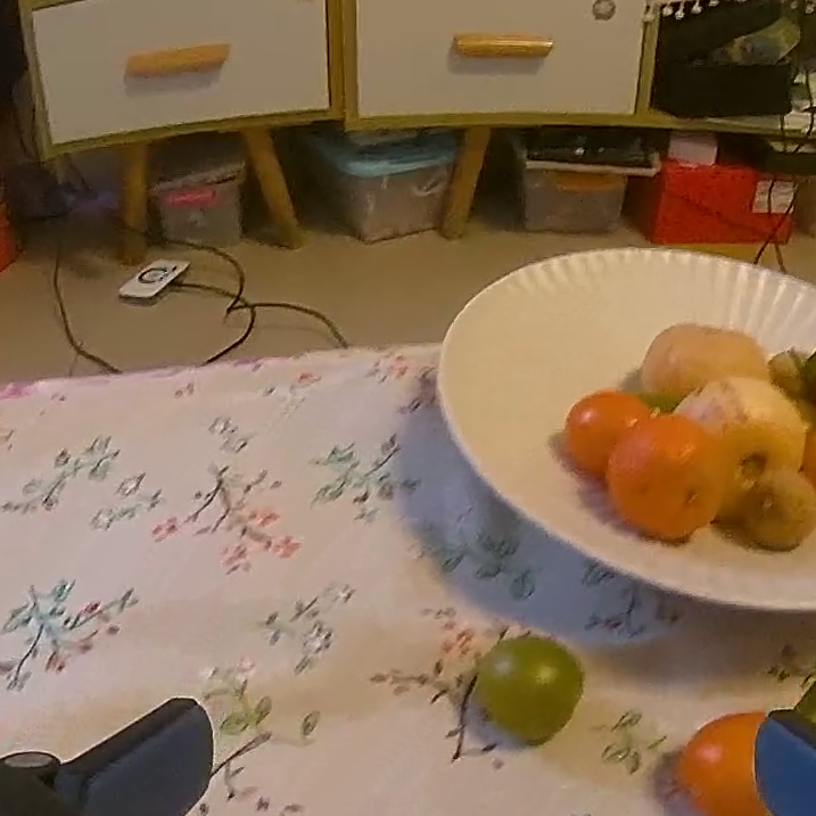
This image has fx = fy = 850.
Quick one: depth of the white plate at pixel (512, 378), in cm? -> 31.6
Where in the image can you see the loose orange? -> (723, 783)
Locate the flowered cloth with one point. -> (113, 555)
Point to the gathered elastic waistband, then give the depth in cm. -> Not in frame.
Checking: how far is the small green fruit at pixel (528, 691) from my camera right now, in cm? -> 22.9
